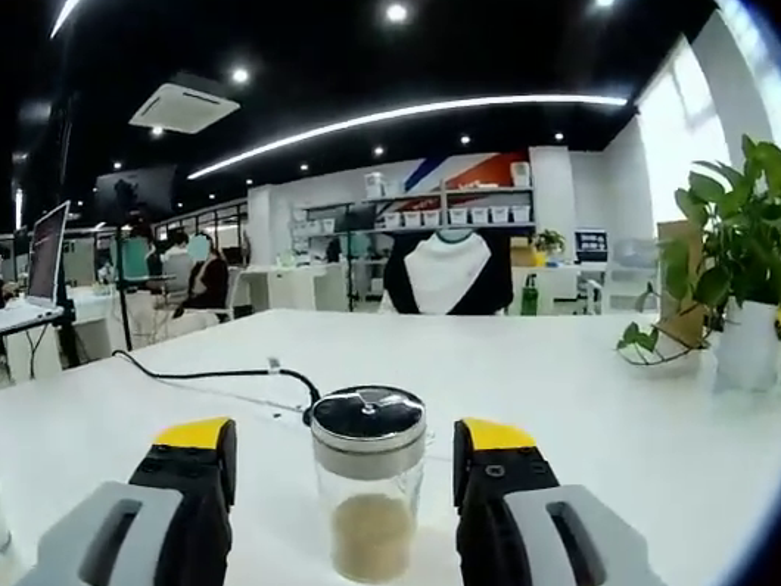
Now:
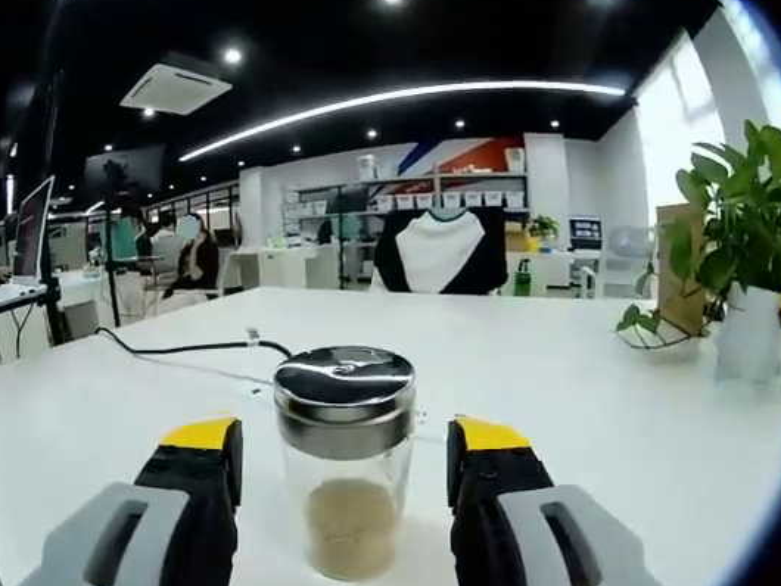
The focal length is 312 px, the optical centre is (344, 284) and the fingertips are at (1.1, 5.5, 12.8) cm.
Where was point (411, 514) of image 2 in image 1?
[424, 525]
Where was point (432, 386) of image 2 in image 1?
[441, 404]
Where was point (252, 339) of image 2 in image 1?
[273, 367]
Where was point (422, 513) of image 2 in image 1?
[429, 524]
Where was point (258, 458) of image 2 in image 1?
[294, 480]
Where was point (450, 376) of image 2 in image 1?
[459, 395]
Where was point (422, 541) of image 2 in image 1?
[434, 548]
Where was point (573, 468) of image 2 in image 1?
[579, 477]
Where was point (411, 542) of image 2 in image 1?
[424, 549]
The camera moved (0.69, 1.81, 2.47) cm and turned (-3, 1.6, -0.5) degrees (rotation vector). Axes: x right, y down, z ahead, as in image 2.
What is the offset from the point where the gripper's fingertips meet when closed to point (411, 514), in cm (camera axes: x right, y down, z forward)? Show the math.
Same point in image 1: (424, 525)
Lens distortion: too large to triangulate
Estimated depth ≈ 15.7 cm
Right of the camera ≈ 4.3 cm
Down from the camera ≈ 14.8 cm
Offset = (right, down, depth) - fingertips = (4.3, 14.8, 15.7) - (1.1, 5.5, 12.8) = (3.2, 9.3, 2.9) cm
Between the fingers? no
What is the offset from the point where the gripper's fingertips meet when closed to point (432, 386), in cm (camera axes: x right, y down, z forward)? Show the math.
Same point in image 1: (441, 404)
Lens distortion: small
Without the rotation = (441, 404) rotated by (3, -1.6, 0.5) degrees = (429, 385)
Shift in x = 429 - 432 = -3 px, too small to triangulate
Estimated depth ≈ 33.4 cm
Right of the camera ≈ 10.1 cm
Down from the camera ≈ 11.7 cm
Offset = (right, down, depth) - fingertips = (10.1, 11.7, 33.4) - (1.1, 5.5, 12.8) = (9.0, 6.2, 20.6) cm
Between the fingers? no
